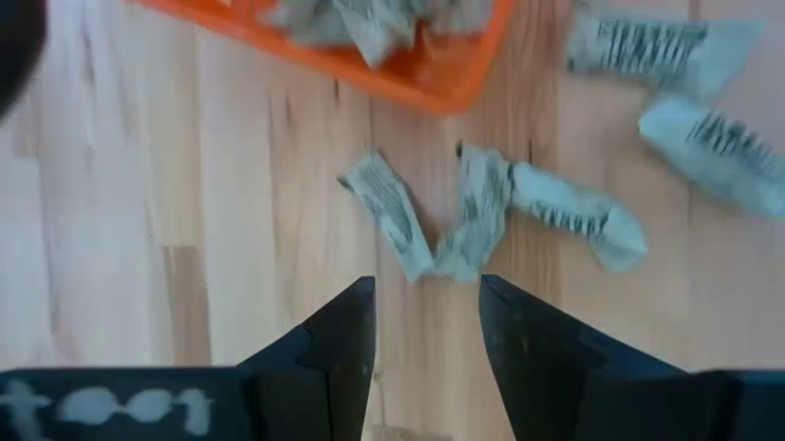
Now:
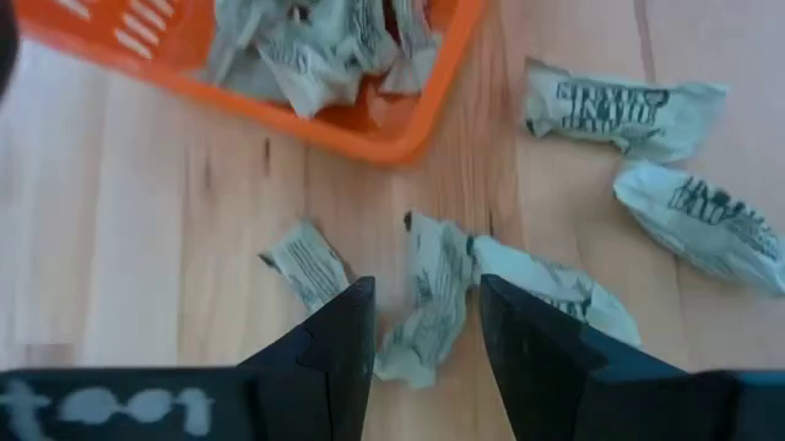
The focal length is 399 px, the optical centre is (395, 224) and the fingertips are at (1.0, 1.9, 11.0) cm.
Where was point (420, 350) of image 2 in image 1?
[467, 254]
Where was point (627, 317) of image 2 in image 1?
[638, 232]
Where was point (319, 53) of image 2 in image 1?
[382, 1]
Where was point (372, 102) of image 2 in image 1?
[428, 43]
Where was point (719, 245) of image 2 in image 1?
[726, 175]
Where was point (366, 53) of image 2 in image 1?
out of view
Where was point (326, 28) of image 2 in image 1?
out of view
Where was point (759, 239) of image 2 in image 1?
[764, 166]
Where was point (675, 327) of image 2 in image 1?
[680, 242]
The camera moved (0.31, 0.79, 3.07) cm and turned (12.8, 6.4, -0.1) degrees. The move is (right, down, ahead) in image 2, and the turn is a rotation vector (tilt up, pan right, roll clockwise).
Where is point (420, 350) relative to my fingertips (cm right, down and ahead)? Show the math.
In image 1: (467, 254)
Lens distortion: small
Corrected for the turn = (467, 254) rotated by (-12.8, -6.4, 0.1) degrees = (423, 346)
Parallax in y = 346 − 350 = -4 px, too small to triangulate
Depth ≈ 12.3 cm
Right of the camera = (x − centre x) × depth ÷ focal length = (420 − 395) × 12.3 ÷ 399 = 0.8 cm
Down from the camera = (y − centre y) × depth ÷ focal length = (350 − 224) × 12.3 ÷ 399 = 3.9 cm
Offset = (right, down, depth) − fingertips = (0.8, 3.9, 12.3) − (1.0, 1.9, 11.0) = (-0.2, 2.0, 1.3) cm
If I closed now, would that point be between the fingertips? no
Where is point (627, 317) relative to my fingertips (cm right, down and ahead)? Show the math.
In image 1: (638, 232)
Lens distortion: small
Corrected for the turn = (638, 232) rotated by (-12.8, -6.4, 0.1) degrees = (586, 320)
Parallax in x = 586 − 627 = -41 px
Pixels from centre = 586 − 395 = 191 px
Depth = (focal length × move right − pixels from centre × move ahead) ÷ parallax = (399 × 0.31 − 191 × 3.07) ÷ (-41) = (123.69 − 586.37) ÷ (-41) = -462.68 ÷ (-41) = 11.3 cm
Right of the camera = (x − centre x) × depth ÷ focal length = (627 − 395) × 11.3 ÷ 399 = 6.6 cm
Down from the camera = (y − centre y) × depth ÷ focal length = (317 − 224) × 11.3 ÷ 399 = 2.6 cm
Offset = (right, down, depth) − fingertips = (6.6, 2.6, 11.3) − (1.0, 1.9, 11.0) = (5.6, 0.7, 0.3) cm
If I closed now, would that point be between the fingertips? no
